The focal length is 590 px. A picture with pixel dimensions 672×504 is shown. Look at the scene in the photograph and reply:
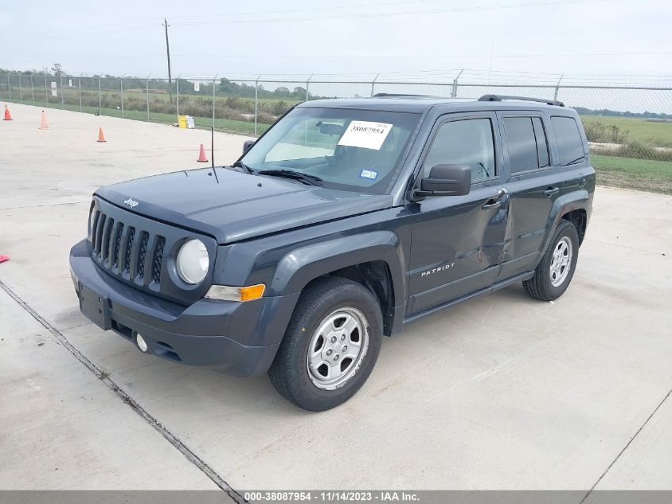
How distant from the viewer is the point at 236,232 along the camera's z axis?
2.96 metres

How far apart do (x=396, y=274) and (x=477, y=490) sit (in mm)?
1309

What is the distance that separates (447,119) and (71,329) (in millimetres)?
3125

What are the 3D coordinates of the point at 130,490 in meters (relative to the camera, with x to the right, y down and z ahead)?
(-0.96, 1.11, 2.75)

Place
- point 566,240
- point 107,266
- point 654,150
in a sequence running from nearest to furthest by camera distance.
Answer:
1. point 107,266
2. point 566,240
3. point 654,150

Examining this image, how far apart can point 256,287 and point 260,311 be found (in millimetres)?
127

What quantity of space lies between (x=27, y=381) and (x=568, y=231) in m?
4.54

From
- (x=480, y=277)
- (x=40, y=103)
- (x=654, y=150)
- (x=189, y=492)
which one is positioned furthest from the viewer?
(x=40, y=103)

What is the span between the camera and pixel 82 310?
3612 millimetres

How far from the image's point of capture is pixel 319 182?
12.6 feet

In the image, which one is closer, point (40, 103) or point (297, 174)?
point (297, 174)

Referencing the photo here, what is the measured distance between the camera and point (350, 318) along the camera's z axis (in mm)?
3479

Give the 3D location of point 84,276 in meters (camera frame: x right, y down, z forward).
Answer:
(-1.50, 0.15, 3.54)

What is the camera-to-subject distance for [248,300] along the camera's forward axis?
2.94 meters

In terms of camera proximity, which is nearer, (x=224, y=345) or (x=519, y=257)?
(x=224, y=345)

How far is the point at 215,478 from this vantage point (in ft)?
9.39

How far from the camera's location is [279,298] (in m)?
3.01

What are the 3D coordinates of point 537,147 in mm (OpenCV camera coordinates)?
(1677, -867, 4919)

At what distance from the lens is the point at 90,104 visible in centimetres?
3968

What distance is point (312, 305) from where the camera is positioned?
10.5 ft

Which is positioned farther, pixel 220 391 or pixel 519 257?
pixel 519 257

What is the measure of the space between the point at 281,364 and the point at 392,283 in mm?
877

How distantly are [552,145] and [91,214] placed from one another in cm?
374
